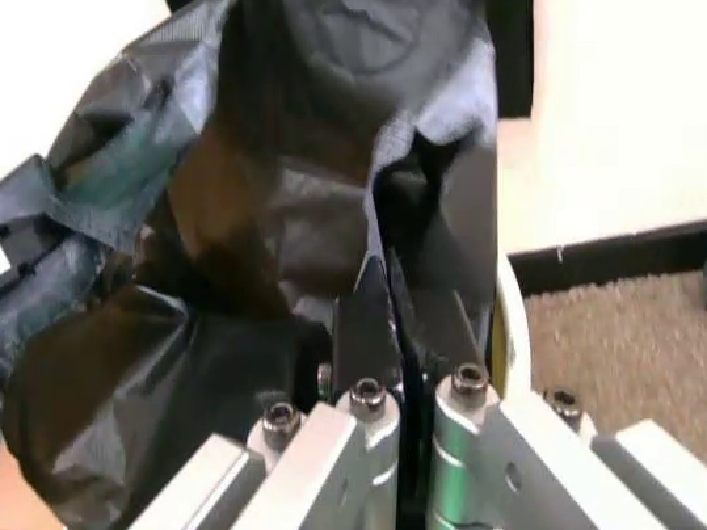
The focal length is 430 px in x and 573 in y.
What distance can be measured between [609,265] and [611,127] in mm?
137

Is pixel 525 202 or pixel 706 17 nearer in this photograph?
pixel 706 17

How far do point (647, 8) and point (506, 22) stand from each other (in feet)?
0.414

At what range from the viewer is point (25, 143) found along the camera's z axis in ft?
1.750

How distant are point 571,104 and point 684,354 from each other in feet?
0.751

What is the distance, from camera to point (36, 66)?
47.6 cm

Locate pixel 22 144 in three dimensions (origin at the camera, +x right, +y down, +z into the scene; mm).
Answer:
(-425, -116, 534)

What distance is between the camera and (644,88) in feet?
1.342

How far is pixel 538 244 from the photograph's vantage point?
0.512m

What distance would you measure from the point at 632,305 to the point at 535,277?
0.347 feet

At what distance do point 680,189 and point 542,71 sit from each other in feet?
0.612

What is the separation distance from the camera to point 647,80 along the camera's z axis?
40.5cm

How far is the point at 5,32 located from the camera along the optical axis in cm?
46.0

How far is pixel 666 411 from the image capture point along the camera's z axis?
0.420 metres

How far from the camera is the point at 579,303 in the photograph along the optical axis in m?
0.518

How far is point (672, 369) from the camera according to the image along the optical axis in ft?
1.452

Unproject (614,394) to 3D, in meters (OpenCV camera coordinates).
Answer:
(0.270, 0.100, 0.445)

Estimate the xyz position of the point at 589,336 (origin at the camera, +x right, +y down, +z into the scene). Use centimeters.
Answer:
(26.7, 6.1, 48.9)

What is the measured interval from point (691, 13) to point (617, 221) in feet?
0.545
